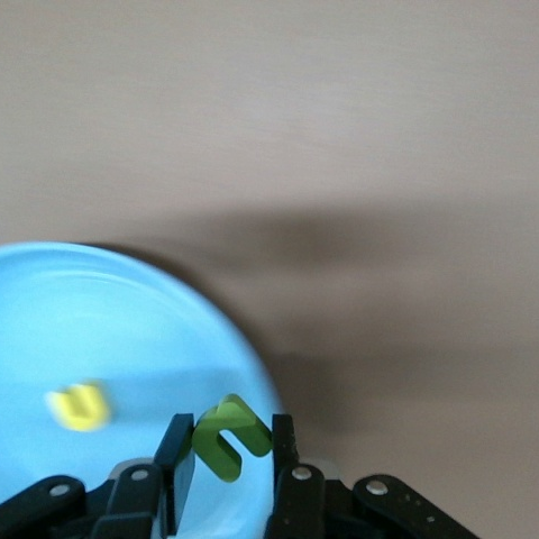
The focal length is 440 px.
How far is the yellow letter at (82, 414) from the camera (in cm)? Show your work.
True size ≈ 2.5 cm
Edge pixels: (72, 385), (88, 431)
Size in pixels = √((88 - 72)² + (431 - 385)²) = 49 px
Distance = focal length × true size / size in pixels = 440 × 2.5 / 49 = 22.4 cm
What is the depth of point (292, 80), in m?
0.18
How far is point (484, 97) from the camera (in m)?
0.18
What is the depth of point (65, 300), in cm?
20.5
